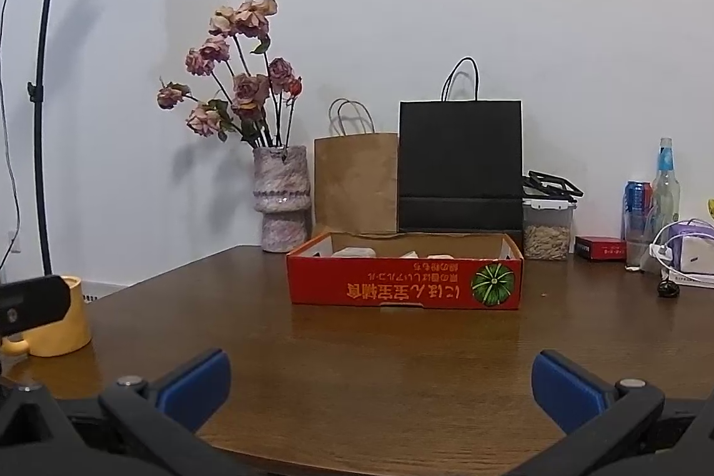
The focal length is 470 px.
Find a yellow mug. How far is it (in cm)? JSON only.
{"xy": [60, 338], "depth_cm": 44.0}
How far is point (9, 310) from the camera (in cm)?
12.4
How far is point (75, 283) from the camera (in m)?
0.484
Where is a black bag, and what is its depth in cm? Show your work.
Location: (460, 149)
Opposite edges: (399, 148), (522, 150)
Apparent size = sqrt((522 - 399)^2 + (150 - 148)^2) = 123 px
True size: about 24.9 cm
Depth = focal length * true size / apparent size = 470 * 24.9 / 123 = 95.1 cm
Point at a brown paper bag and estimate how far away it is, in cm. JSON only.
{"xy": [355, 197], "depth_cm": 102.1}
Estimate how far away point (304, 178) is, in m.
1.039
